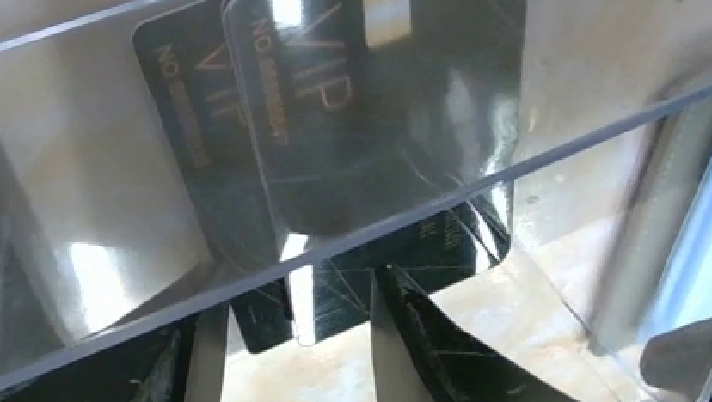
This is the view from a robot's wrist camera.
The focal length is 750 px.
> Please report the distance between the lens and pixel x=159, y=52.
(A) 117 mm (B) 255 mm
A
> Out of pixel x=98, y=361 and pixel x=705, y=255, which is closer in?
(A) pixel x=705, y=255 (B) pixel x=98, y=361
B
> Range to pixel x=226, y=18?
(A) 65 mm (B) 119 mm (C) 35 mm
B
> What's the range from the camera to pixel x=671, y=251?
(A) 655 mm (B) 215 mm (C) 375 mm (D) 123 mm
B
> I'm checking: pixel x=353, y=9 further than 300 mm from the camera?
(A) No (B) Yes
A
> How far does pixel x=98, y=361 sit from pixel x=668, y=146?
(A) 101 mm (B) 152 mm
B
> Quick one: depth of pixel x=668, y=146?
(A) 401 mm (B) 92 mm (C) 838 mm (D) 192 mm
D
